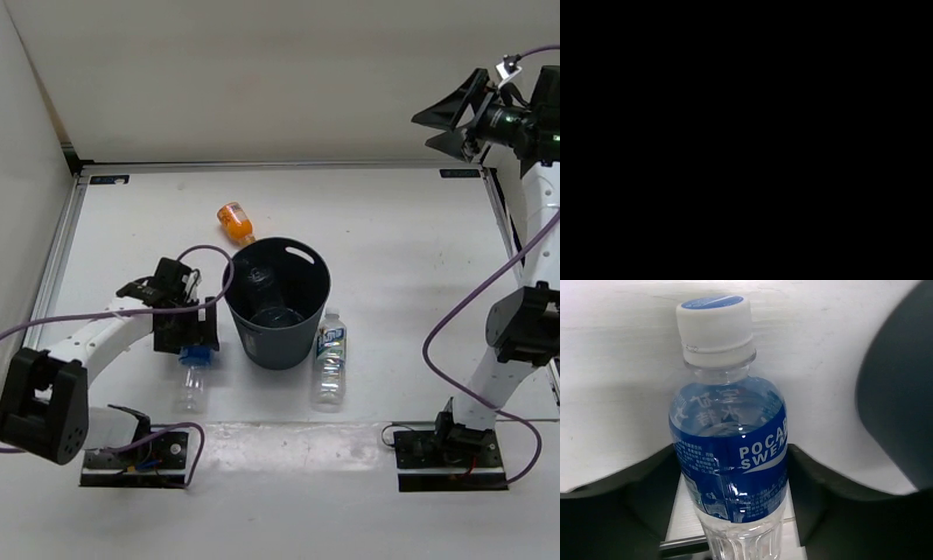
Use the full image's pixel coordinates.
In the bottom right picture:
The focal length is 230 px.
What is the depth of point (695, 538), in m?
0.253
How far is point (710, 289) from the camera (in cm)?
11.2
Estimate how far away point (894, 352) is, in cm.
13.4
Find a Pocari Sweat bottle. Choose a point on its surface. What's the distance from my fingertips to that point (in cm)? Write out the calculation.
Where the fingertips would meet: pixel (733, 448), depth ≈ 14.9 cm
Pocari Sweat bottle: pixel (729, 455), depth ≈ 10.6 cm
Ahead = object depth − fingertip depth = 10.6 − 14.9 = -4.3 cm
Right of the fingertips ≈ 0.0 cm
Down from the fingertips ≈ -0.1 cm
Distance = √(ahead² + right² + down²) = √((-4.3)² + 0.0² + (-0.1)²) = 4.3 cm
